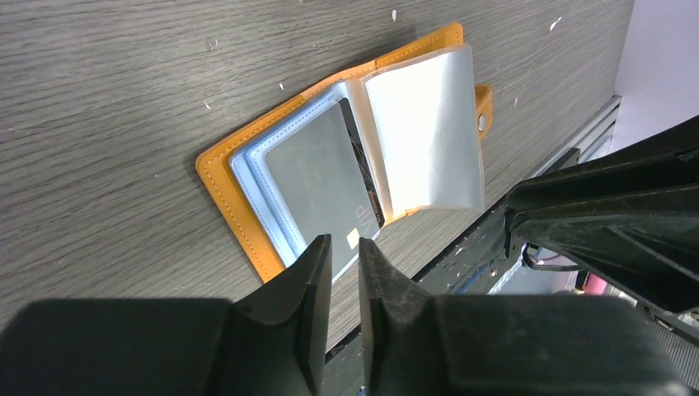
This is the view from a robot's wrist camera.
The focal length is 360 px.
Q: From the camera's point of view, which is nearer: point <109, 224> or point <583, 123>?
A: point <109, 224>
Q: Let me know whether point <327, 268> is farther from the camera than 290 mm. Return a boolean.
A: false
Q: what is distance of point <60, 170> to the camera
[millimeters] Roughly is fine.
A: 112 mm
